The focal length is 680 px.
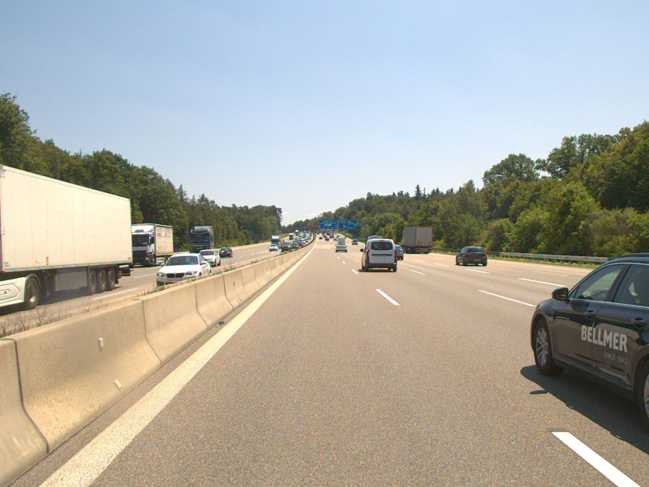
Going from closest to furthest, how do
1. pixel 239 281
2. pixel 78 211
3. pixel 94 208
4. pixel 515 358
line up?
pixel 515 358 < pixel 239 281 < pixel 78 211 < pixel 94 208

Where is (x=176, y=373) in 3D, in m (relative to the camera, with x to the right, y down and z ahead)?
(-1.74, 1.46, 8.00)

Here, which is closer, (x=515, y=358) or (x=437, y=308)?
(x=515, y=358)

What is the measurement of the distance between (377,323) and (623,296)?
7333 mm

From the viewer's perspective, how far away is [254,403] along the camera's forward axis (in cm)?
652

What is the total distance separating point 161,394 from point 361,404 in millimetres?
2051

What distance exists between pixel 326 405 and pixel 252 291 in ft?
44.5

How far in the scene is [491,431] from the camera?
5.59 meters

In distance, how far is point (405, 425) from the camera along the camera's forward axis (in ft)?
18.9

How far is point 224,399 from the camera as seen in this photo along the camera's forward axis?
21.9 feet

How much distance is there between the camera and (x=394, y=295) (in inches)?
802

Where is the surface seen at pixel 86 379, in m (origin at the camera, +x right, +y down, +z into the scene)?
(-2.16, 1.18, 6.18)

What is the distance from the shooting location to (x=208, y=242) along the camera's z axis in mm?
76925

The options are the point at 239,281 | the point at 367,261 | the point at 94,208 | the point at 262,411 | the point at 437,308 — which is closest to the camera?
the point at 262,411

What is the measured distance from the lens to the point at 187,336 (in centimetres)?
1021

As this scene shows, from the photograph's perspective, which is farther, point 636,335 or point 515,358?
point 515,358

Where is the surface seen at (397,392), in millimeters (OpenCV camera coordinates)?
(765, 1478, 7041)

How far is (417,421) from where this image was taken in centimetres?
591

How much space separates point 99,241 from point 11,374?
77.5 ft

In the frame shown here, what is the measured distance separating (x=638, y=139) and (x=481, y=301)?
65637mm

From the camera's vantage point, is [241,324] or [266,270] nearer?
[241,324]

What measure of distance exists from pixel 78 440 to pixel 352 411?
2361 mm

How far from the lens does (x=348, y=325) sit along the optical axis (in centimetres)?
1272
